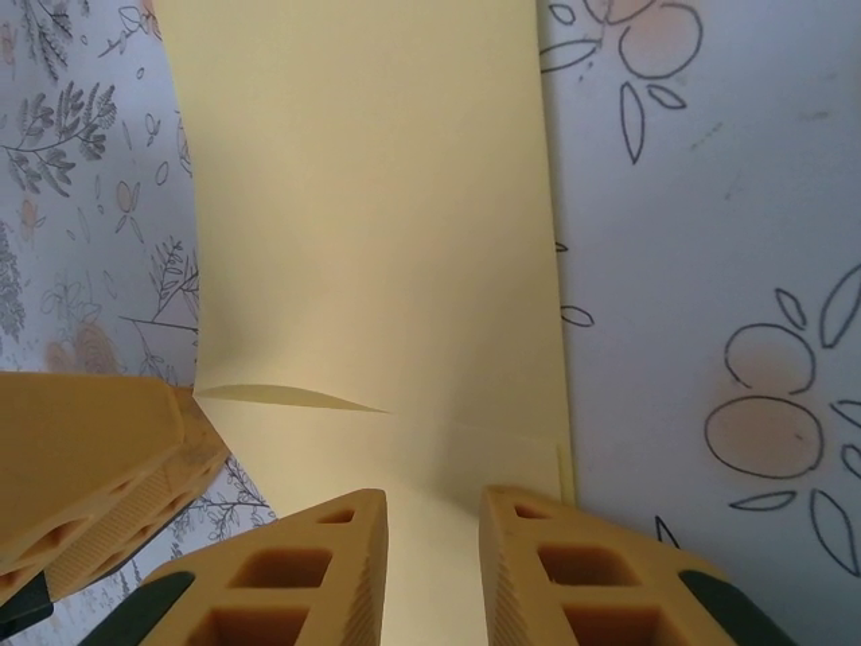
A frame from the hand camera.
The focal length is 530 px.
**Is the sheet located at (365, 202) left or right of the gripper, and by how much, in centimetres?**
left by 1.3cm

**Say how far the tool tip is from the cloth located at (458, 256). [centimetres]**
4.6cm

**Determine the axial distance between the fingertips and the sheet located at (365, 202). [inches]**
1.2in

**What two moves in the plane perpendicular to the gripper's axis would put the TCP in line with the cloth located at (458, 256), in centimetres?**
right by 0.4cm, up by 4.2cm

